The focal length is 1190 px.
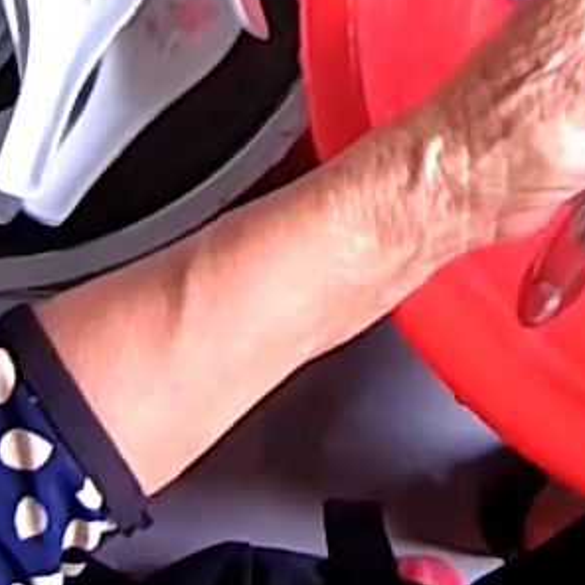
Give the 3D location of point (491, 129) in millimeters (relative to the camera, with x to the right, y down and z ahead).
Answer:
(49, -40, 292)

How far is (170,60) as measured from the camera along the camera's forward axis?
42.4 cm

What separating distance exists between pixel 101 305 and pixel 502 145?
0.359ft

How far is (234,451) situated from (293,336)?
0.601 meters

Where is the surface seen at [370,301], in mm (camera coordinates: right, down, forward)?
(21, 2, 324)

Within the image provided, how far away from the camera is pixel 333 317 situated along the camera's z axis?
1.048 feet

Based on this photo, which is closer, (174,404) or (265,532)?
(174,404)

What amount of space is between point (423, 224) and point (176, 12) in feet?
0.547

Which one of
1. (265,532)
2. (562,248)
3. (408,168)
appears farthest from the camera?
(265,532)

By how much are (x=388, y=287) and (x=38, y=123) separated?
0.434ft

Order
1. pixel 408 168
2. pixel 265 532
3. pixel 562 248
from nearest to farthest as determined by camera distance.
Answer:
pixel 408 168 < pixel 562 248 < pixel 265 532

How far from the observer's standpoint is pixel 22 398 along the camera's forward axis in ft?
0.984

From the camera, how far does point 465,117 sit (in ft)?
0.965

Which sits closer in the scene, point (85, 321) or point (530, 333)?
point (85, 321)

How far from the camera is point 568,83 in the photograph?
28.9 cm

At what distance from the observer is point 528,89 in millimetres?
290

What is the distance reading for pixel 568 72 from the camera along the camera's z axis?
28.9 cm

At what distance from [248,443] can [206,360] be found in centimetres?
60.6

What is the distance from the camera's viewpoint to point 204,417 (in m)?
0.321

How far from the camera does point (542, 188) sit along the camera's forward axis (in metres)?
0.298

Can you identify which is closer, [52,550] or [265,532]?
[52,550]

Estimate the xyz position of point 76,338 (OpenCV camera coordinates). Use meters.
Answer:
(-0.055, 0.012, 0.305)

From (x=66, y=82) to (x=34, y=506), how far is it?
0.151 m
